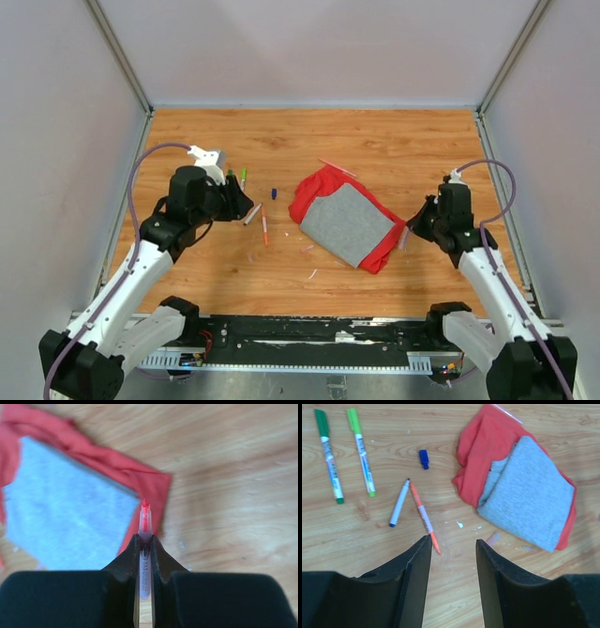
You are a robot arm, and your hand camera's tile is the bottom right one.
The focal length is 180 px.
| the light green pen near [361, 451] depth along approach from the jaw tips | 6.8 inches. |
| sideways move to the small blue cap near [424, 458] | Left 2.2 inches. |
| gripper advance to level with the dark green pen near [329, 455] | 6.0 inches. |
